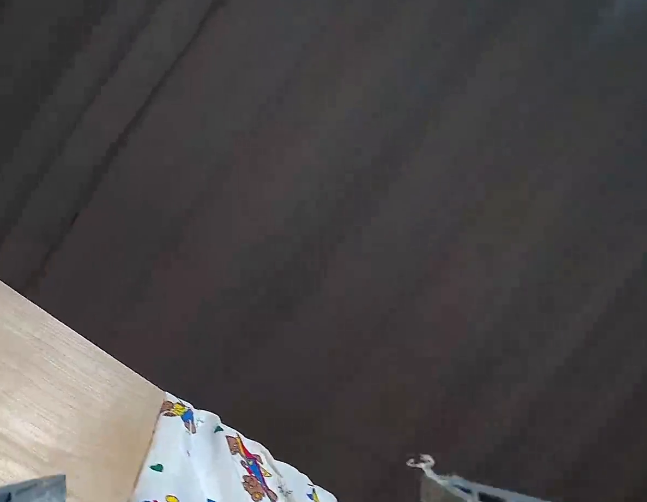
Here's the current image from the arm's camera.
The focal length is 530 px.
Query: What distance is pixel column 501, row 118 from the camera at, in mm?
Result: 1112 mm
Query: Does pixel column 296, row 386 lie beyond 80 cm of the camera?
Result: Yes
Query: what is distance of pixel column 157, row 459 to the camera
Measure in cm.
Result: 30.7 cm
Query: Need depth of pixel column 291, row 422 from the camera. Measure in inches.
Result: 43.5 in
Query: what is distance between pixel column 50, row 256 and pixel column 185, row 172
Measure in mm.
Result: 316 mm
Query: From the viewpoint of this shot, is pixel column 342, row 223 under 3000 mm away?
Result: Yes
